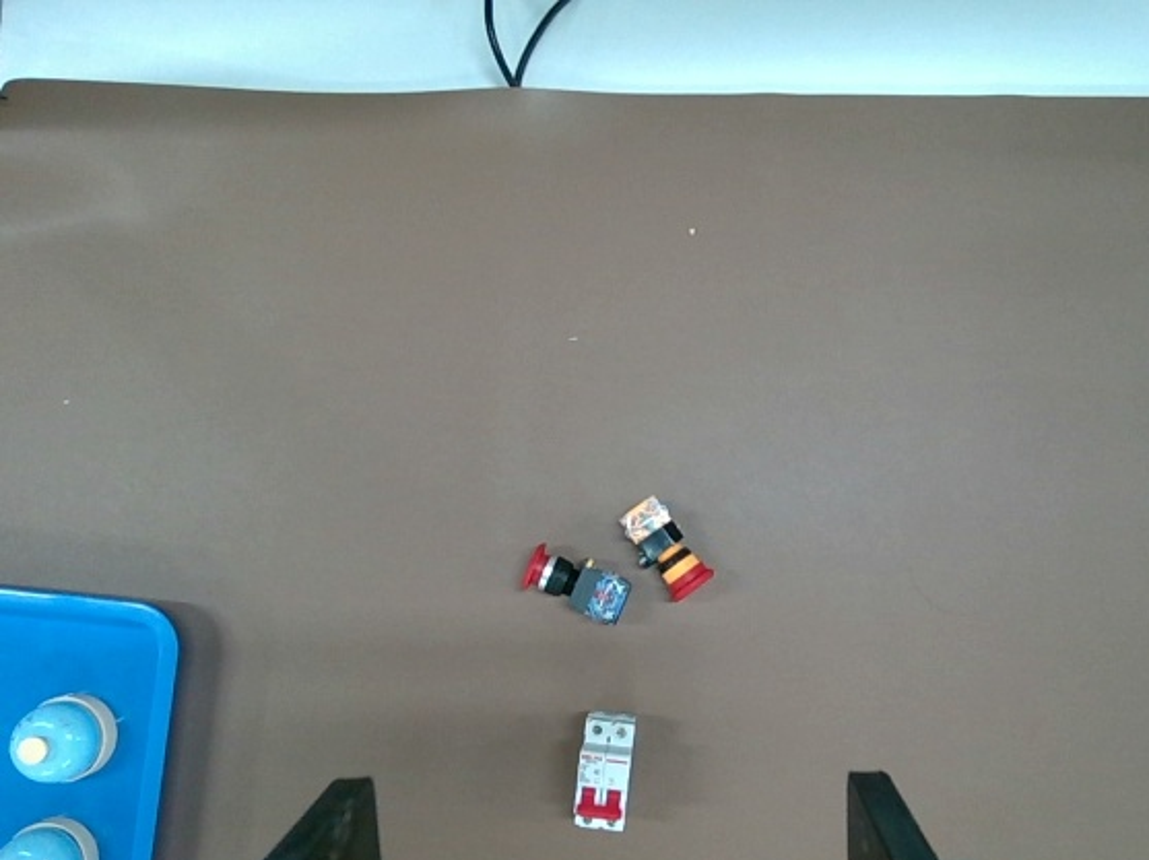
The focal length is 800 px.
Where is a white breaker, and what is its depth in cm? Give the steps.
Pixel: (607, 737)
Edges: (597, 827), (610, 712)
Apparent size = sqrt((610 - 597)**2 + (827 - 712)**2) = 116 px
Physical size ~ 7.8 cm
Depth = focal length * physical size / apparent size = 800 * 7.8 / 116 = 53.8 cm
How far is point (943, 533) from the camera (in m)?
0.621
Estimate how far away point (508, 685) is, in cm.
61.6
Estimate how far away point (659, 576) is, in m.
0.620
